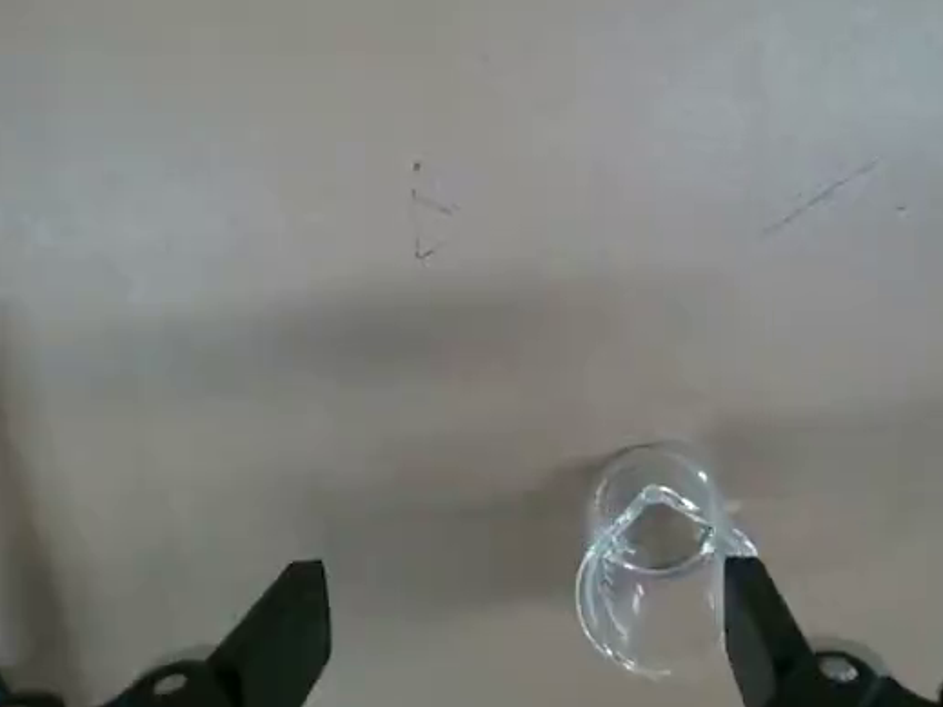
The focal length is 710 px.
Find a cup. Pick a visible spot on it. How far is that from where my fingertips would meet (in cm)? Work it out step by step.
Where the fingertips would meet: at (532, 566), depth: about 15.6 cm
Cup: at (649, 580), depth: about 24.5 cm
Ahead = object depth - fingertip depth = 24.5 - 15.6 = 8.9 cm
Right of the fingertips: about 3.6 cm
Down from the fingertips: about 3.6 cm
Distance = sqrt(ahead^2 + right^2 + down^2) = sqrt(8.9^2 + 3.6^2 + 3.6^2) = 10.3 cm
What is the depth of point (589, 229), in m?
0.228
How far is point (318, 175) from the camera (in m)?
0.229
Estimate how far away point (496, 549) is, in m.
0.245
